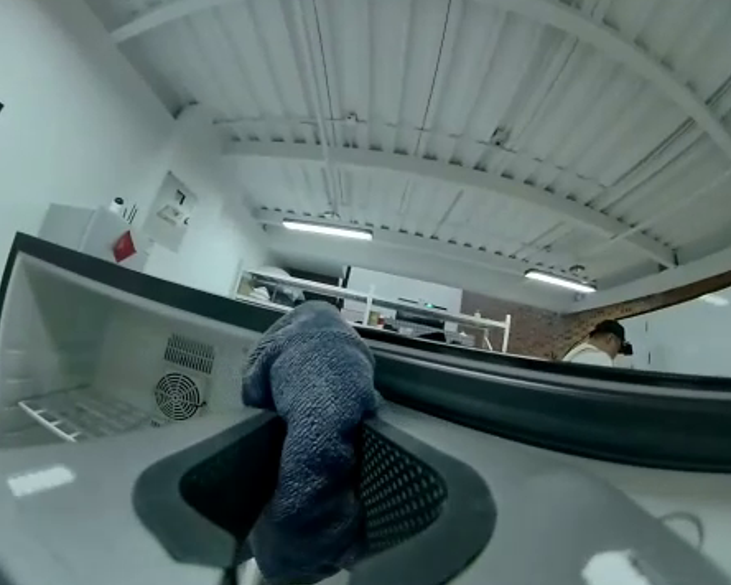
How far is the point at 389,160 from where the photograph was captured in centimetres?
214.1

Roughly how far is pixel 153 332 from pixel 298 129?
2.327 meters

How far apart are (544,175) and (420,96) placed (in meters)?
1.326

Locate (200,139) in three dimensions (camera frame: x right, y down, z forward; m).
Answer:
(-1.531, -1.486, 1.805)

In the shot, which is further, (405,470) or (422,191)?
(422,191)

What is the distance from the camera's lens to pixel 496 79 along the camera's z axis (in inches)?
48.96

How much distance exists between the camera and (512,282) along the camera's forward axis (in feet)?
11.608

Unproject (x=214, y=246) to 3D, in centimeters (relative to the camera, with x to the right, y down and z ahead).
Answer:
(-175.2, -54.6, 254.2)

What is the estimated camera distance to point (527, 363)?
0.095 metres

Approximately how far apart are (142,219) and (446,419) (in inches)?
88.85

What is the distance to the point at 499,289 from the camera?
3535 mm

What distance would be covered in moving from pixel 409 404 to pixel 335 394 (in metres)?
0.049

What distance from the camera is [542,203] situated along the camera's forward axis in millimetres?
2100

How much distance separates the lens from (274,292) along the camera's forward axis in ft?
12.440

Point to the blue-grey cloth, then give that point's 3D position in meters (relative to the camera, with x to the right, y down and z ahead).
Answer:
(310,429), at (-0.018, 0.049, 0.081)

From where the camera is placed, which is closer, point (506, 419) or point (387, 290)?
point (506, 419)

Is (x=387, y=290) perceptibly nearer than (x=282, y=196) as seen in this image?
No

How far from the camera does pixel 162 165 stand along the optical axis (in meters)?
1.473
